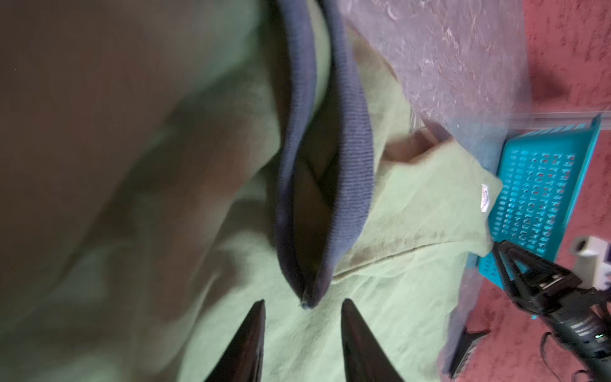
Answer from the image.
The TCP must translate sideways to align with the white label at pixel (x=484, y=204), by 0.275 m to the right.
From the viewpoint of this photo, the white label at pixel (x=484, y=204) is 0.319 m away.
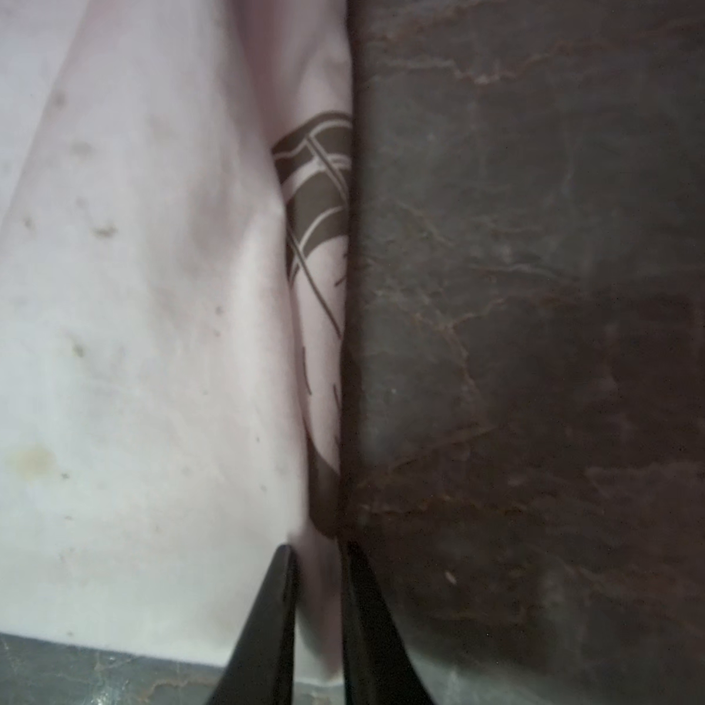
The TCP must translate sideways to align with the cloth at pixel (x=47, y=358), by 0.062 m to the left.
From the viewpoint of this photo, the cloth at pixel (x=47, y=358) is 0.095 m away.
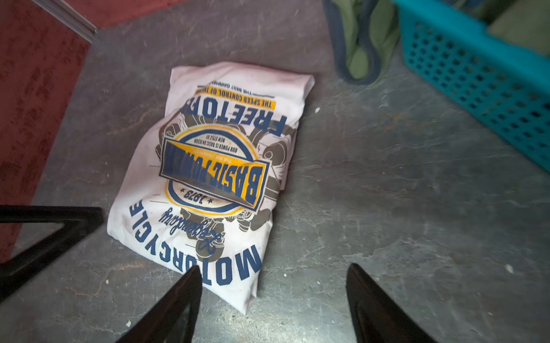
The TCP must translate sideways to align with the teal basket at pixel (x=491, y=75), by 0.166 m to the right.
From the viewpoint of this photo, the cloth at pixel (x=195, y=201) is 0.264 m away.
